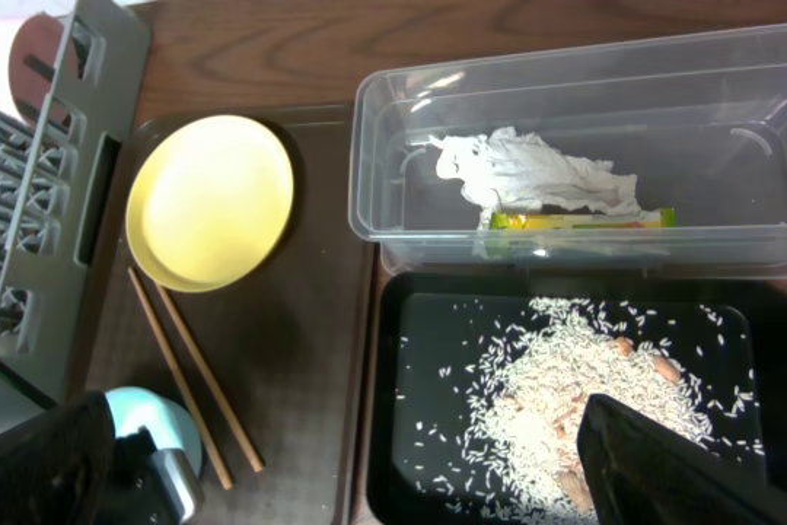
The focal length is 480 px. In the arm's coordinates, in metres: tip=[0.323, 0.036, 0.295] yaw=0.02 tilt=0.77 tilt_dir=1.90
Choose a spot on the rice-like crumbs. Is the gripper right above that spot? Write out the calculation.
Rice-like crumbs: pixel (554, 371)
Going straight down, the gripper lands at: (451, 412)
Offset right in the image: about 0.078 m
Offset up in the image: about 0.030 m
Image right, in the arm's axes = (cos(yaw), sin(yaw)) = (cos(0.02), sin(0.02)) = (1.000, 0.020)
Image up, in the arm's axes = (-sin(yaw), cos(yaw)) = (-0.020, 1.000)
Move = offset right * image right + offset up * image up = 0.078 * (1.000, 0.020) + 0.030 * (-0.020, 1.000) = (0.077, 0.032) m
Target = tip + move = (0.323, 0.036) + (0.077, 0.032) = (0.400, 0.068) m
Length of the move = sqrt(0.077^2 + 0.032^2) = 0.083 m
Lined up (within 0.02 m)? 0.083 >= 0.02, so no
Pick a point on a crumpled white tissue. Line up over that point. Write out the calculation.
Crumpled white tissue: pixel (518, 161)
Going straight down, the gripper lands at: (451, 412)
Offset right in the image: about 0.067 m
Offset up in the image: about 0.195 m
Image right, in the arm's axes = (cos(yaw), sin(yaw)) = (cos(0.02), sin(0.02)) = (1.000, 0.020)
Image up, in the arm's axes = (-sin(yaw), cos(yaw)) = (-0.020, 1.000)
Move = offset right * image right + offset up * image up = 0.067 * (1.000, 0.020) + 0.195 * (-0.020, 1.000) = (0.063, 0.196) m
Target = tip + move = (0.323, 0.036) + (0.063, 0.196) = (0.386, 0.232) m
Length of the move = sqrt(0.063^2 + 0.196^2) = 0.206 m
Lined up before the move (within 0.02 m)? 0.206 >= 0.02, so no
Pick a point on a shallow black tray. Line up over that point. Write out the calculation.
Shallow black tray: pixel (752, 336)
Going straight down, the gripper lands at: (451, 412)
Offset right in the image: about 0.209 m
Offset up in the image: about 0.052 m
Image right, in the arm's axes = (cos(yaw), sin(yaw)) = (cos(0.02), sin(0.02)) = (1.000, 0.020)
Image up, in the arm's axes = (-sin(yaw), cos(yaw)) = (-0.020, 1.000)
Move = offset right * image right + offset up * image up = 0.209 * (1.000, 0.020) + 0.052 * (-0.020, 1.000) = (0.208, 0.056) m
Target = tip + move = (0.323, 0.036) + (0.208, 0.056) = (0.531, 0.092) m
Length of the move = sqrt(0.208^2 + 0.056^2) = 0.215 m
Lined up before the move (within 0.02 m)? 0.215 >= 0.02, so no
